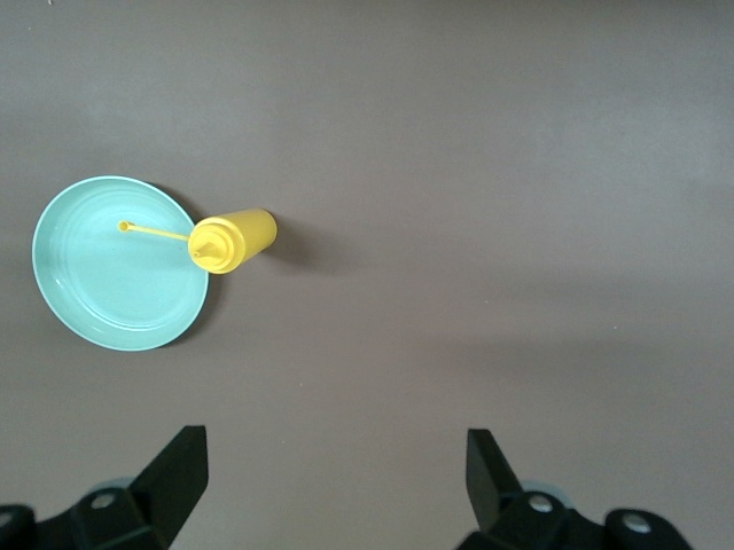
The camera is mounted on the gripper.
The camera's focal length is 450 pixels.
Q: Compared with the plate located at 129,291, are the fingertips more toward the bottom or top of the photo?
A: bottom
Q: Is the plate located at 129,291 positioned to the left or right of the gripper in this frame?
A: left
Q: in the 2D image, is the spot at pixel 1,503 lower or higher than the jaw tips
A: lower
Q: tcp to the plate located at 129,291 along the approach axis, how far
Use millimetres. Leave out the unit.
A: 354
